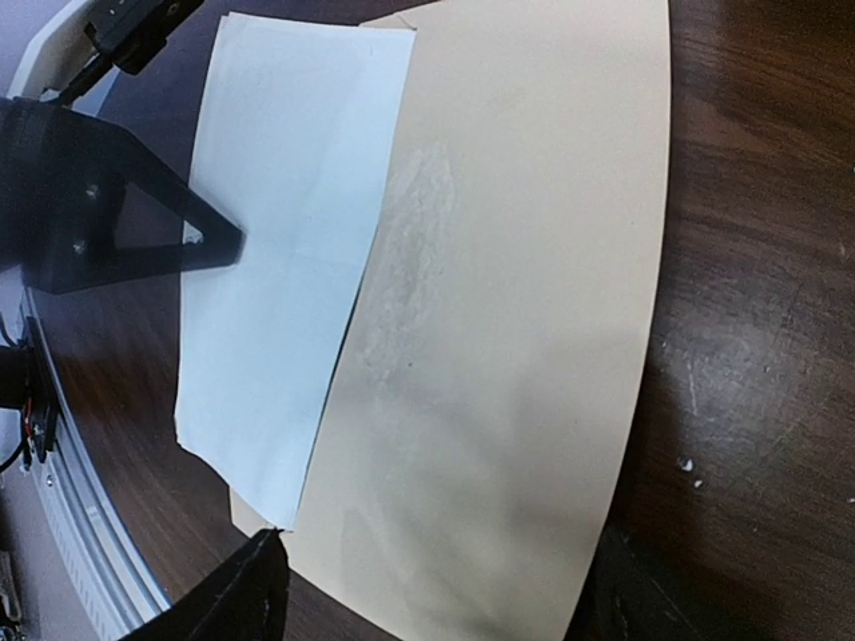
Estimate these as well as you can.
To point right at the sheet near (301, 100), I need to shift 5.3 centimetres left and 10.1 centimetres up.
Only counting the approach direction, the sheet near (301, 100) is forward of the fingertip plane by 11.3 centimetres.
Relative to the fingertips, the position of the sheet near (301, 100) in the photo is higher.
